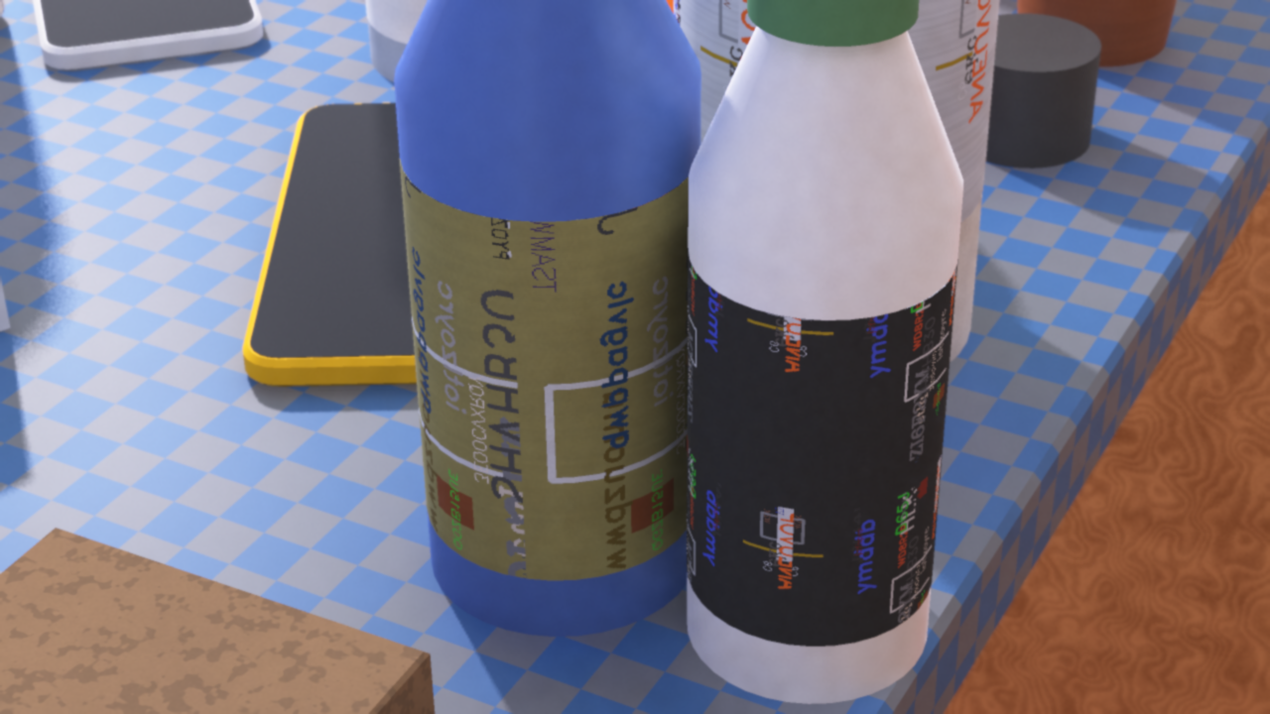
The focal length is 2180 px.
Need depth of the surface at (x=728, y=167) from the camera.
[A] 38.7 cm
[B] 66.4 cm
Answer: A
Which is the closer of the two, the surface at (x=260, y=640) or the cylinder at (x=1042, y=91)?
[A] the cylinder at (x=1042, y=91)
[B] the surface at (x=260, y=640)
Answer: B
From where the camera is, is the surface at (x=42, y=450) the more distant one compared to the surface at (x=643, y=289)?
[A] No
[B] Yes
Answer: B
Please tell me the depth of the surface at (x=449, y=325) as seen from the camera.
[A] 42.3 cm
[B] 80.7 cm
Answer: A
